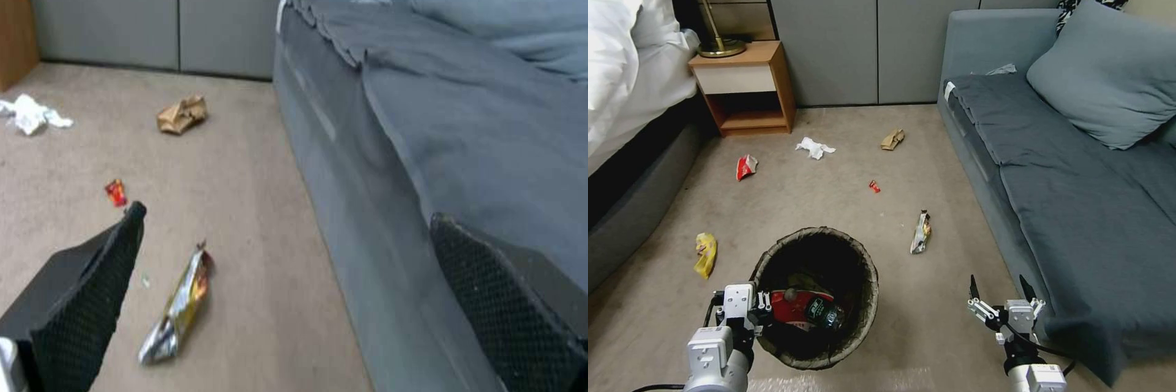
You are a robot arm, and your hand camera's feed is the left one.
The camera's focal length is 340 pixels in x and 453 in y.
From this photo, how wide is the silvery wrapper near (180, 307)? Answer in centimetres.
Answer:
around 4.7 cm
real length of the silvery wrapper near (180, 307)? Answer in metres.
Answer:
around 0.193 m
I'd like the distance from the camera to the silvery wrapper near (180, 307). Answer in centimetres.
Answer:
around 51.8 cm
